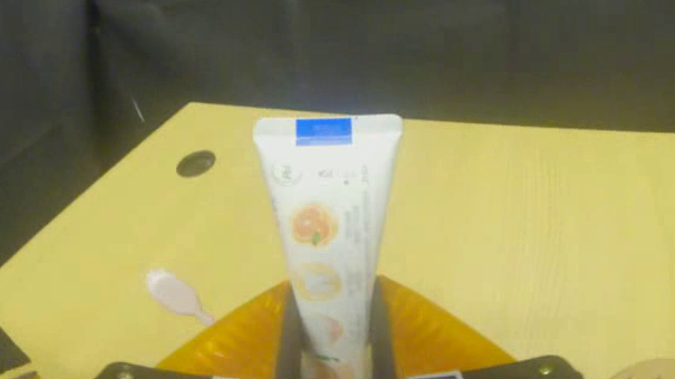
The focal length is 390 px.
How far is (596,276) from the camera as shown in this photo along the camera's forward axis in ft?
0.84

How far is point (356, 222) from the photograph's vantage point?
10.8cm

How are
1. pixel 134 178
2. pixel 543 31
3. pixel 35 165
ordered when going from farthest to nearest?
pixel 35 165 > pixel 134 178 > pixel 543 31

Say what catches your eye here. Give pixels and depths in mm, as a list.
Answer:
- desktop [579, 231]: 293 mm
- toothpaste tube [326, 231]: 109 mm

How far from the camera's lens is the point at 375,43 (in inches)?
19.21

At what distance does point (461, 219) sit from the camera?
0.34m

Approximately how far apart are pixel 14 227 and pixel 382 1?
2.914 ft

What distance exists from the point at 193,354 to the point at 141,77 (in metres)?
0.79

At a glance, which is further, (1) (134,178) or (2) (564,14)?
(1) (134,178)

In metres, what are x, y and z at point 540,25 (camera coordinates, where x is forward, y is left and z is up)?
(0.376, -0.249, 0.209)

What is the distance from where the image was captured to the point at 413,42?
1.526ft

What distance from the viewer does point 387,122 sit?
0.320 ft

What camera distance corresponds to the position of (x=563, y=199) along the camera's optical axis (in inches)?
12.83

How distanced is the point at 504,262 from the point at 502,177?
0.11 meters

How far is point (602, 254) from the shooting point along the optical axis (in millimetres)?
269

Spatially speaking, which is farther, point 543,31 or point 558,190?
point 543,31

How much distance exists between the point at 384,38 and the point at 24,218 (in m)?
0.84

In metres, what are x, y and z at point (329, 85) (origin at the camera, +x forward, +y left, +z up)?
(0.562, 0.012, 0.178)
